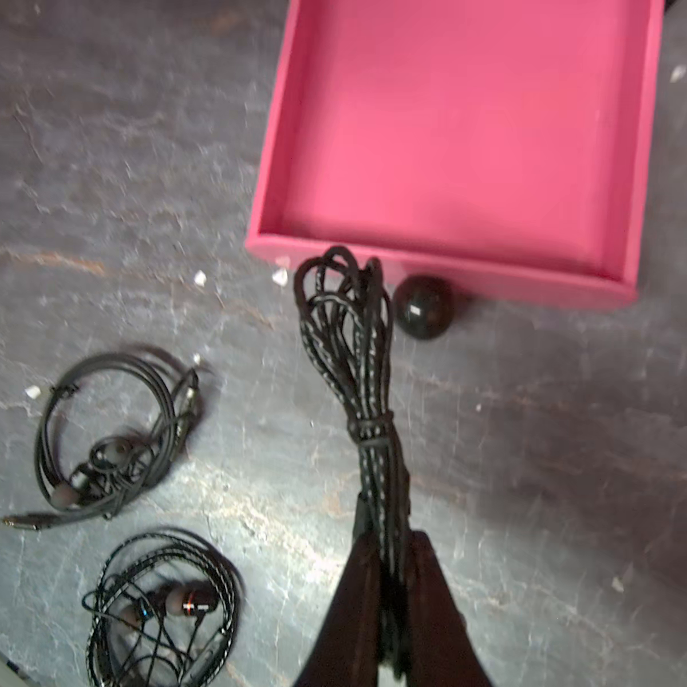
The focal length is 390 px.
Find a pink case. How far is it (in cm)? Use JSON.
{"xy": [460, 120], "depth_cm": 20.8}
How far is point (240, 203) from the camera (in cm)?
22.9
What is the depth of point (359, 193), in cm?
21.1
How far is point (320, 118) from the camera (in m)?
0.21
